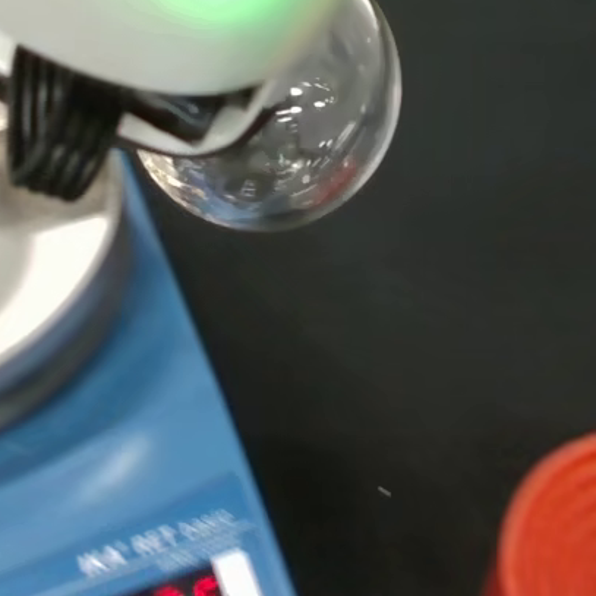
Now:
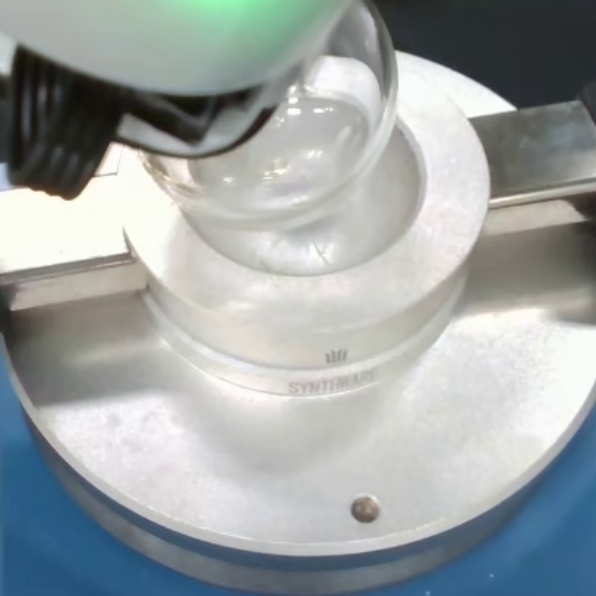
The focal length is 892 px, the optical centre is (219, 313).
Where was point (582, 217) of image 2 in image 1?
hidden
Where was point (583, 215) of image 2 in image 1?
hidden
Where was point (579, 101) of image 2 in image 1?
hidden
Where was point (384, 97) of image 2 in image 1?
moved
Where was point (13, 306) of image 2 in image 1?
out of view
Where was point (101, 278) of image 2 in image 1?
out of view
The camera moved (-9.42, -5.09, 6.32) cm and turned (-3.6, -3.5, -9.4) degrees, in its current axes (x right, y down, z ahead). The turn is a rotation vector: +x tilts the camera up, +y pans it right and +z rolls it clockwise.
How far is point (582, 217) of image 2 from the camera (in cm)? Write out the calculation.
Match in image 1: hidden, so can't triangulate
Estimated depth ~ 19.8 cm
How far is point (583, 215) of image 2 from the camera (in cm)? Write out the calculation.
Match in image 1: hidden, so can't triangulate
Estimated depth ~ 19.8 cm
